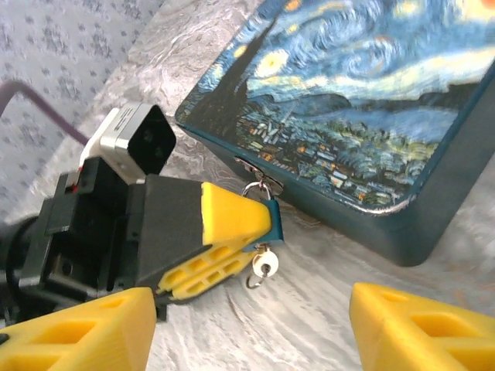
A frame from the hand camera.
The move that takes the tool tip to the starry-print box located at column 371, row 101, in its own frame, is 5.1 cm right, 4.9 cm up and 6.3 cm forward.
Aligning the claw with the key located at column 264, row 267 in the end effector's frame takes 0.7 cm right and 2.9 cm down.
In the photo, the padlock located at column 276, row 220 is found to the right of the gripper.
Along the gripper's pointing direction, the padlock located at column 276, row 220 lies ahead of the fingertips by 6.6 cm.
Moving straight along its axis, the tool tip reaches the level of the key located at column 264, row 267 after 4.9 cm.
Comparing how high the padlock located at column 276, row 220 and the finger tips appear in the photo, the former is higher.
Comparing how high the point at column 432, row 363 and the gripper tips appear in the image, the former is lower.
